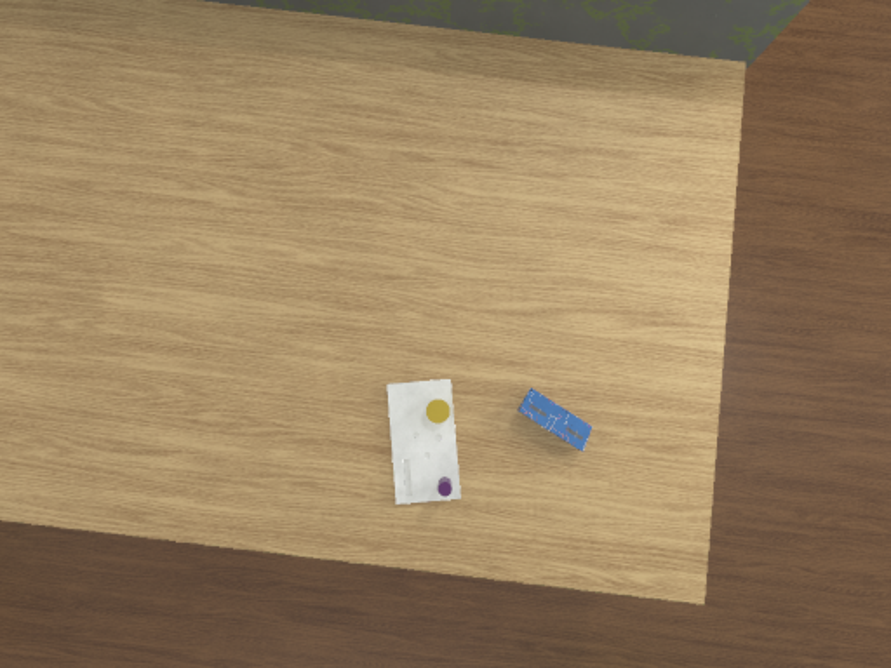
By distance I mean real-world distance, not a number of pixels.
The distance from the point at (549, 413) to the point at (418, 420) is 8 inches.
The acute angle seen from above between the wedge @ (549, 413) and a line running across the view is 33°.
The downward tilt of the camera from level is 85°.
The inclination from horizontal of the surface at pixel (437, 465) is 1°.
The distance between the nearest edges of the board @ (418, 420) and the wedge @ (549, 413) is 4 inches.
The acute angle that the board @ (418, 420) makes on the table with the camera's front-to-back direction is 6°.
